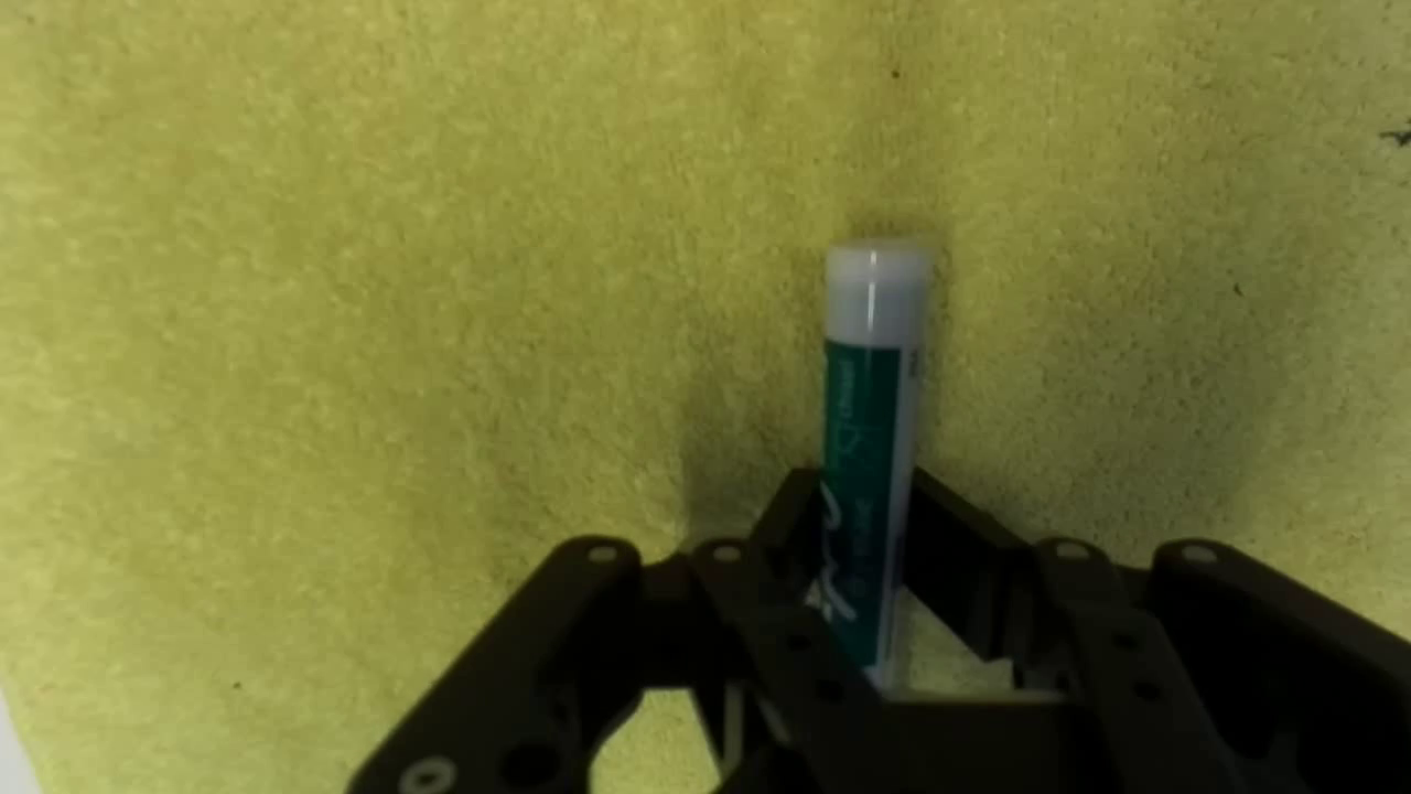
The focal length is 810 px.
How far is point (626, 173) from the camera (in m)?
0.155
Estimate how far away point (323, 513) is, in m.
0.175
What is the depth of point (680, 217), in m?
0.158
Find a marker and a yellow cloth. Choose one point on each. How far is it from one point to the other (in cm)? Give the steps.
Marker: pixel (860, 420), depth ≈ 15.0 cm
Yellow cloth: pixel (440, 330), depth ≈ 16.3 cm
Offset across the image ≈ 8.4 cm
Depth offset = 16.3 - 15.0 = 1.3 cm
Total distance = sqrt(offset across the image^2 + depth offset^2) = sqrt(8.4^2 + 1.3^2) = 8.5 cm
